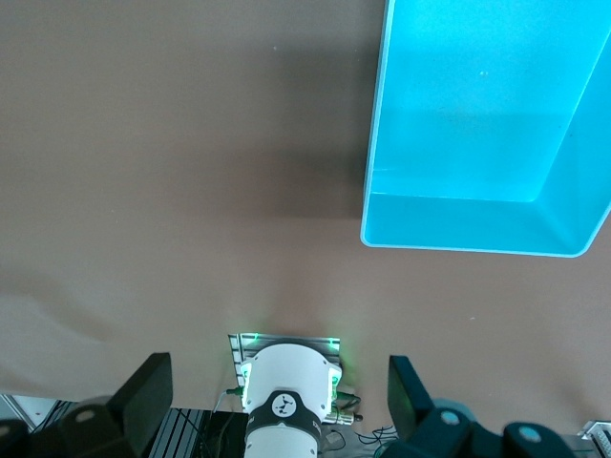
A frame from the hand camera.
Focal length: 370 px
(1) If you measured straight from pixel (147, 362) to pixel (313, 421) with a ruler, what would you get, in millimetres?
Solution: about 503 mm
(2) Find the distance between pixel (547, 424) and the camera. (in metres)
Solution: about 0.745 m
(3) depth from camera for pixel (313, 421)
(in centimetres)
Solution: about 57.2 cm
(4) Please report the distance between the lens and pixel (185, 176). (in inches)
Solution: about 18.8 in
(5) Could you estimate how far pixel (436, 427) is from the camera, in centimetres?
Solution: about 10.1 cm
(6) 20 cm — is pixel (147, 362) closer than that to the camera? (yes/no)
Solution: yes
